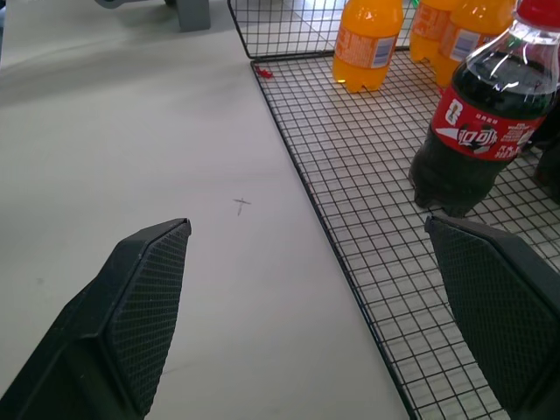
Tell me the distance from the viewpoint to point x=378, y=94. The depth is 0.395 m.
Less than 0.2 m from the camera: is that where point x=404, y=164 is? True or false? False
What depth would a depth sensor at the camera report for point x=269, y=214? It's about 0.270 m away.
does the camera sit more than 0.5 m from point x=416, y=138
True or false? False
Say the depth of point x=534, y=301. Depth: 0.061 m.
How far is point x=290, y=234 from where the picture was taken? Roughly 0.260 m.
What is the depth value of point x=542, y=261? Close to 0.067 m.
